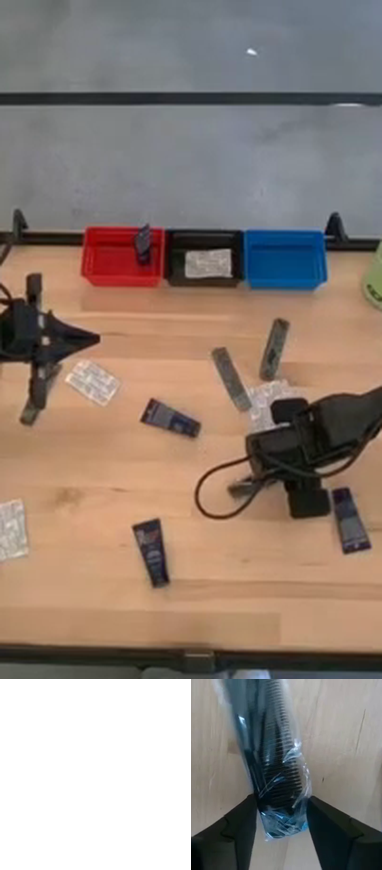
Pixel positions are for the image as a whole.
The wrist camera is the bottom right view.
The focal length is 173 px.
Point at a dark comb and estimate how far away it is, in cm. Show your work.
Pixel: (276, 769)
Opposite edges: (244, 760), (301, 741)
Size in pixels = √((301 - 244)² + (760 - 741)²) = 60 px
Actual size ≈ 3.5 cm
Depth = focal length × actual size / size in pixels = 173 × 3.5 / 60 = 10.1 cm
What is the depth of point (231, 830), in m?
0.063
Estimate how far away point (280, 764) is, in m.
0.096
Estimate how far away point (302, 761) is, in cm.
10.3
